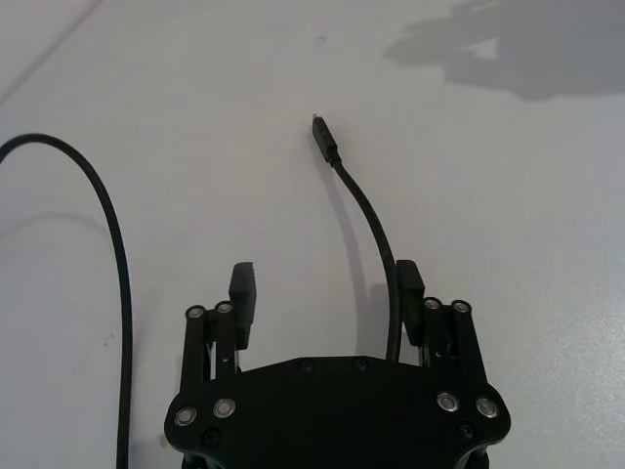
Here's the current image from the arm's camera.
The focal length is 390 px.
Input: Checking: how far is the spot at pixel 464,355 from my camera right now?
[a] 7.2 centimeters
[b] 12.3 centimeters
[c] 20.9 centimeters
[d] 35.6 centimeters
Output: [b]
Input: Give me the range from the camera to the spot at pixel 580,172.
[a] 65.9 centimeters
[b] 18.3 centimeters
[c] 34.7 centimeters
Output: [b]
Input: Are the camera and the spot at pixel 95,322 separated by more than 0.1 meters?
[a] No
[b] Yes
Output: [b]
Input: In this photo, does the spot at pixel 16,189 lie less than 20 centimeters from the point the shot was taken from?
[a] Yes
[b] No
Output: [b]
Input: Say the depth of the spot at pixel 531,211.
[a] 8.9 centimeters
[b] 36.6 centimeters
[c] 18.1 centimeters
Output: [c]
